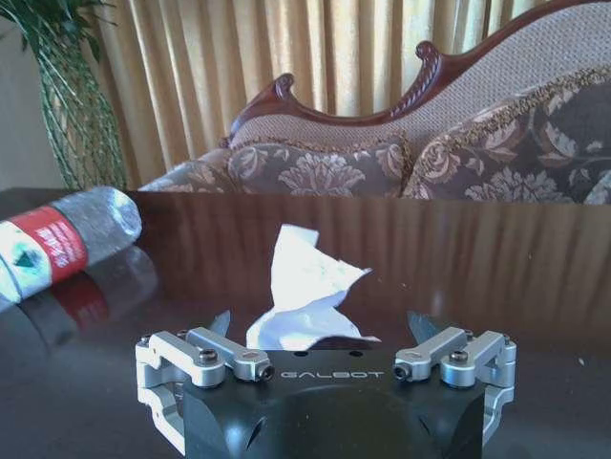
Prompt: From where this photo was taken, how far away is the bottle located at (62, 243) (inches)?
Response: Roughly 11.8 inches.

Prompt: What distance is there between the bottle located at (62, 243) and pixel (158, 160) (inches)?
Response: It comes to 94.6 inches.

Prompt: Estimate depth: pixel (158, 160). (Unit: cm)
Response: Close to 252.0 centimeters.

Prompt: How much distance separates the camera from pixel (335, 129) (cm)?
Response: Roughly 154.2 centimeters from the viewpoint.

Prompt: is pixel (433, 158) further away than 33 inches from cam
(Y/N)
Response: Y.

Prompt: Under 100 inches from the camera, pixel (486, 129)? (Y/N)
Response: Y.

